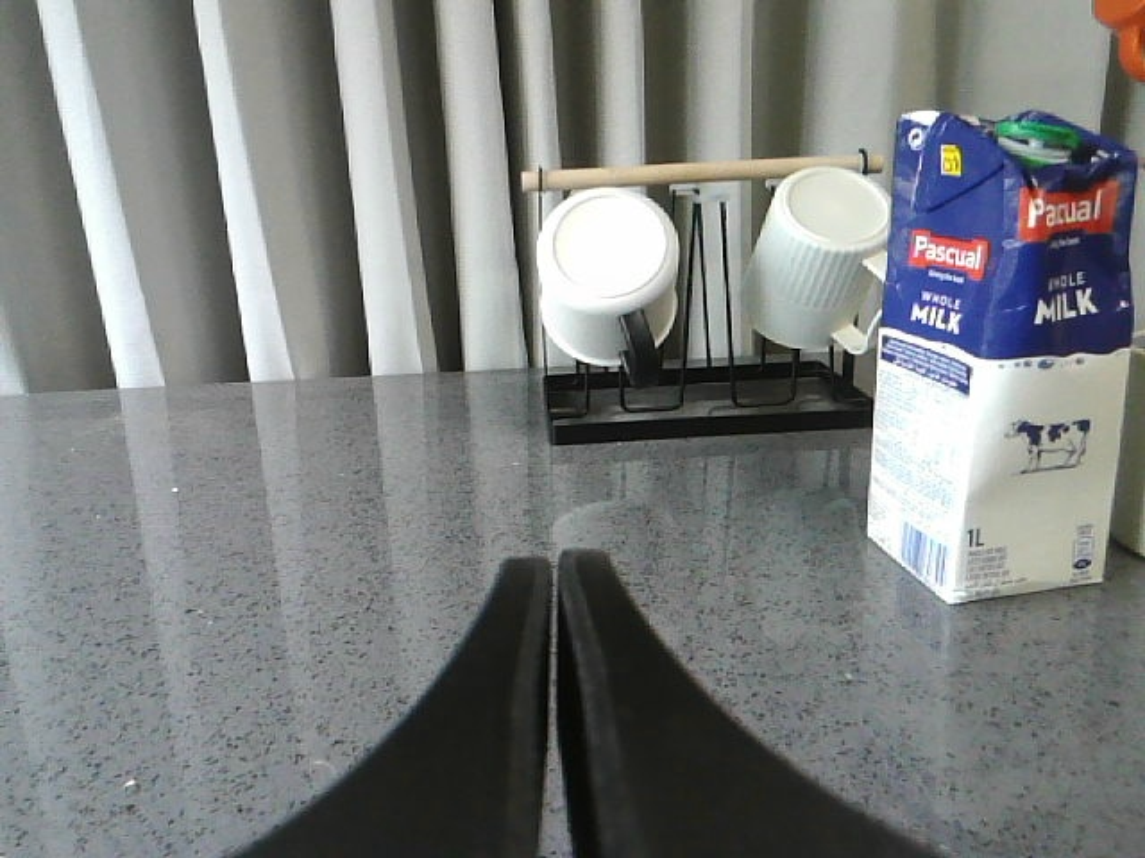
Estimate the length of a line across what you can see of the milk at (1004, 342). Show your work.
Real size ≈ 19.6 cm
Endpoints: (983, 597), (1024, 112)
Apparent size = √((1024 − 983)² + (597 − 112)²) = 487 px
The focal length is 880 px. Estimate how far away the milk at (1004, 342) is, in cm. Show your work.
Distance = focal length × real size ÷ apparent size = 880 × 19.6 ÷ 487 = 35.4 cm
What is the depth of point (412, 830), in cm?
6.0
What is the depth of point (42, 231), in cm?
78.0
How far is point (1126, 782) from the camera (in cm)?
27.1
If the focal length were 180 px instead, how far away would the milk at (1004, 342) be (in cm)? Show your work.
Distance = focal length × real size ÷ apparent size = 180 × 19.6 ÷ 487 = 7.2 cm
